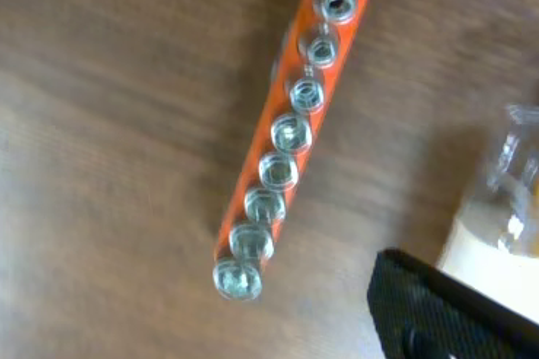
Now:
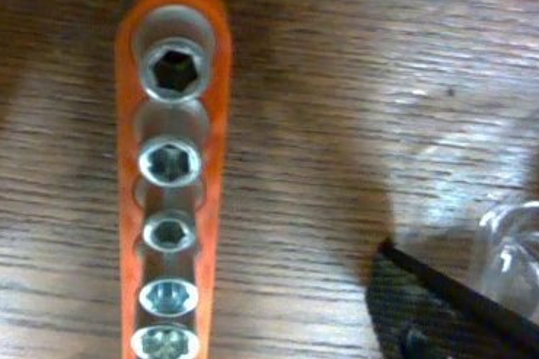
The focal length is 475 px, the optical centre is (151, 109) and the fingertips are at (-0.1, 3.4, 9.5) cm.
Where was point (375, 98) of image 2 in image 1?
[446, 23]
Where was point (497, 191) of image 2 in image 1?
[510, 102]
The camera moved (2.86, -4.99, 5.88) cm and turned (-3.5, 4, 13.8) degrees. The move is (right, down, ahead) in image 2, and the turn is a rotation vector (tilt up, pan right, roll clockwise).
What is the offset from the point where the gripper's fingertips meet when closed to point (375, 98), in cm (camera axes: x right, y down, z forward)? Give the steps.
In image 1: (446, 23)
Lens distortion: small
With the camera's turn undone = (446, 23) rotated by (3.5, -4, -13.8) degrees = (375, -66)
Shift in y = -66 - 98 = -164 px
Pixels from centre = -66 - 109 = -175 px
Depth = (focal length · move down - pixels from centre · move ahead) / shift = (475 · (-4.99) - (-175) · 5.88) / (-164) = (-2370.25 - (-1029)) / (-164) = -1341.25 / (-164) = 8.2 cm
Right of the camera = (x - centre x) · depth / focal length = (375 - 151) · 8.2 / 475 = 3.9 cm
Down from the camera = (y - centre y) · depth / focal length = (98 - 109) · 8.2 / 475 = -0.2 cm
From the fingertips = (right, down, depth) - fingertips = (3.9, -0.2, 8.2) - (-0.1, 3.4, 9.5) = (4.0, -3.6, -1.3) cm
If I closed now, would that point be between the fingertips? no
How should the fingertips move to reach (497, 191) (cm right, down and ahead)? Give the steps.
In image 1: (510, 102)
Lens distortion: small
With the camera's turn undone = (510, 102) rotated by (3.5, -4, -13.8) degrees = (449, -4)
Shift in y = -4 - 191 = -195 px
Pixels from centre = -4 - 109 = -113 px
Depth = (focal length · move down - pixels from centre · move ahead) / shift = (475 · (-4.99) - (-113) · 5.88) / (-195) = (-2370.25 - (-664.44)) / (-195) = -1705.81 / (-195) = 8.7 cm
Right of the camera = (x - centre x) · depth / focal length = (497 - 151) · 8.7 / 475 = 6.3 cm
Down from the camera = (y - centre y) · depth / focal length = (191 - 109) · 8.7 / 475 = 1.5 cm
From the fingertips = (right, down, depth) - fingertips = (6.3, 1.5, 8.7) - (-0.1, 3.4, 9.5) = (6.4, -1.9, -0.8) cm
If I closed now, would that point be between the fingertips? no
